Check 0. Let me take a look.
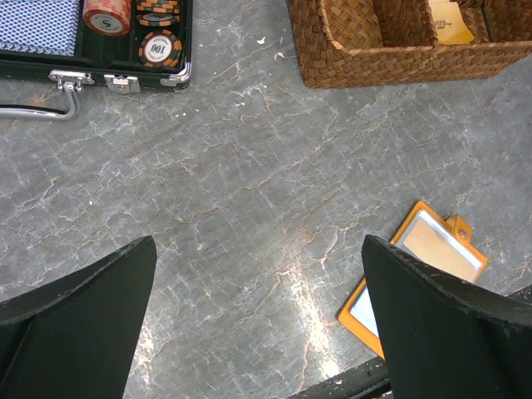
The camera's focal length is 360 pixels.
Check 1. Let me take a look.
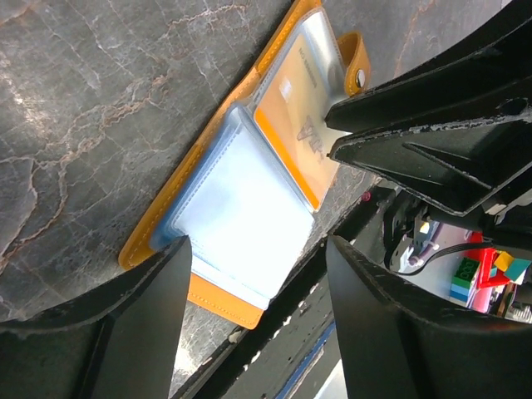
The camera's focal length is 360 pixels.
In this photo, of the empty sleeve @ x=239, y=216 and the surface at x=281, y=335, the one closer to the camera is the empty sleeve @ x=239, y=216.
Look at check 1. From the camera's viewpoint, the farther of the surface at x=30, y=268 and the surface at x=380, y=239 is the surface at x=380, y=239.
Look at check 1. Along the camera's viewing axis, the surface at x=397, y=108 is 19.1 cm out.
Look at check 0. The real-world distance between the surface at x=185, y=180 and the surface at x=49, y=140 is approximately 12.7 cm.
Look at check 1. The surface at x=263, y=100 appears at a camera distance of 16.1 cm.
